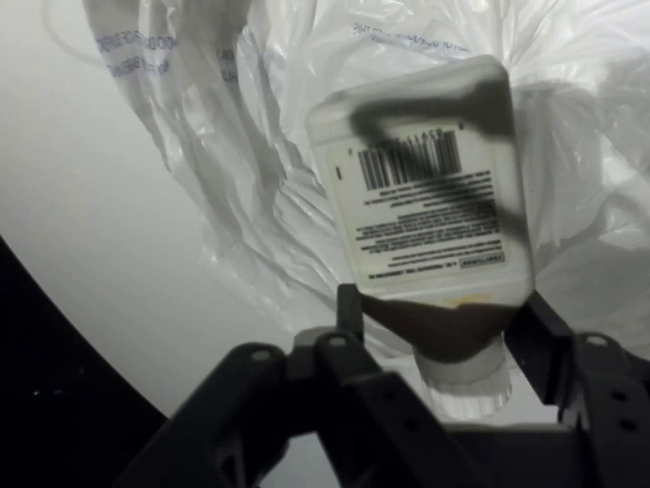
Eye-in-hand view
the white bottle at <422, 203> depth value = 15.0 centimeters
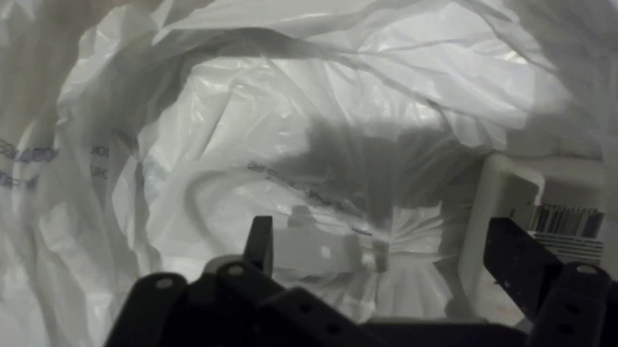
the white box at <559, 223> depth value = 16.2 centimeters
